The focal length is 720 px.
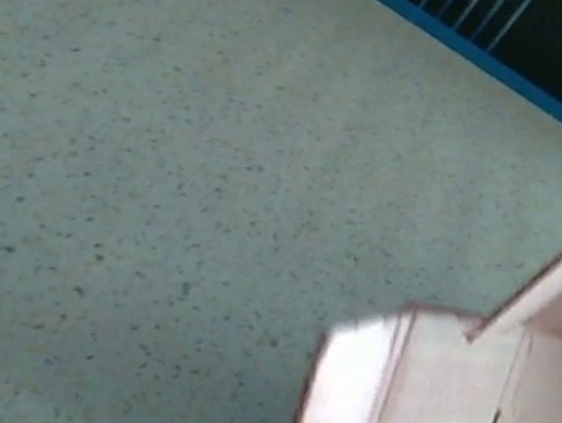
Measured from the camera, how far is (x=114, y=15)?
0.42m

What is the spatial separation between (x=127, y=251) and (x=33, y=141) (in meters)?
0.07

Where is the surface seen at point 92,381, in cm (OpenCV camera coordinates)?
(-6.9, 6.2, 25.2)

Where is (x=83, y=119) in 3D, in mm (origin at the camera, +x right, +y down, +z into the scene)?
(-97, -45, 345)

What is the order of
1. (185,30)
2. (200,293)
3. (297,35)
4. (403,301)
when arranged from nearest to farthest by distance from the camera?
(200,293), (403,301), (185,30), (297,35)

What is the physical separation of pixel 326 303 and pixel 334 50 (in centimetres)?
24.0

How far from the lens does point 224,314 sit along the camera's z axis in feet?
1.00

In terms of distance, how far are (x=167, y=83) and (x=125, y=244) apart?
0.13 m

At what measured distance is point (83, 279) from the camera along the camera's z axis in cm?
28.1

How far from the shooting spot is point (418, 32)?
608mm

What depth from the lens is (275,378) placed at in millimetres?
293

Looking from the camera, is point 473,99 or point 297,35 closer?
point 297,35

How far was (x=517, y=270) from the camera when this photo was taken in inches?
17.06

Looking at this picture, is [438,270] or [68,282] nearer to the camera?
[68,282]

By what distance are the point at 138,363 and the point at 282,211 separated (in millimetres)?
128

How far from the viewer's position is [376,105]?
49.0 centimetres

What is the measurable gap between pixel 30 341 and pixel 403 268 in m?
0.20

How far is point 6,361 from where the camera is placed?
242mm

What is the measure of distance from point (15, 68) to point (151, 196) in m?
0.10

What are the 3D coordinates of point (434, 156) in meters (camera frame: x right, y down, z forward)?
(0.100, -0.036, 0.478)

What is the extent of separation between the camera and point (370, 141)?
454 mm

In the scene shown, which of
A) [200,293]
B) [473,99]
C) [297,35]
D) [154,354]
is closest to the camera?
[154,354]

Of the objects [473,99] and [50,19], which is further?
[473,99]
